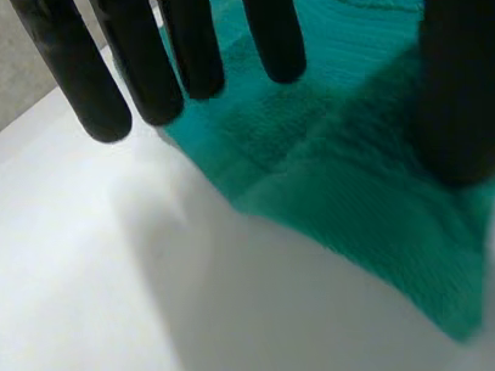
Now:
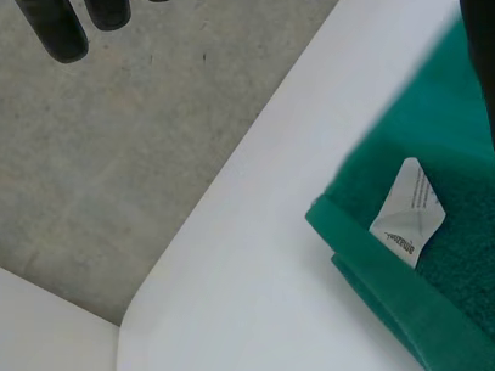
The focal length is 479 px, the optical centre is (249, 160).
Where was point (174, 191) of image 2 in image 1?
[27, 70]
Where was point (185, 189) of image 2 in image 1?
[41, 71]
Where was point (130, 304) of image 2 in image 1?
out of view
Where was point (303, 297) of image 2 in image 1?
[145, 158]
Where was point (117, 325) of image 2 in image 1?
out of view
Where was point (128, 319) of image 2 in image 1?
out of view
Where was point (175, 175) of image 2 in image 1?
[33, 52]
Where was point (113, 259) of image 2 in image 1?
out of view
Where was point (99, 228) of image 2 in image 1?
out of view
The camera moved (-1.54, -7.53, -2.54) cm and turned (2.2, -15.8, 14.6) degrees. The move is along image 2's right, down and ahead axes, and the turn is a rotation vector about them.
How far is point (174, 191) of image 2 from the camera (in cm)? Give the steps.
Same point in image 1: (27, 70)
Lens distortion: small
Without the rotation = (27, 70) rotated by (-2.2, 15.8, -14.6) degrees = (160, 133)
Shift in y = 133 - 191 = -58 px
Pixels from centre = 133 - 160 = -27 px
Depth = (focal length · move down - pixels from centre · move ahead) / shift = (479 · (-7.53) - (-27) · (-2.54)) / (-58) = (-3606.87 - 68.58) / (-58) = -3675.45 / (-58) = 63.4 cm
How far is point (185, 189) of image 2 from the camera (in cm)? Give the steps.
Same point in image 1: (41, 71)
Lens distortion: small
Without the rotation = (41, 71) rotated by (-2.2, 15.8, -14.6) degrees = (172, 131)
Shift in y = 131 - 189 = -58 px
Pixels from centre = 131 - 160 = -29 px
Depth = (focal length · move down - pixels from centre · move ahead) / shift = (479 · (-7.53) - (-29) · (-2.54)) / (-58) = (-3606.87 - 73.66) / (-58) = -3680.53 / (-58) = 63.5 cm
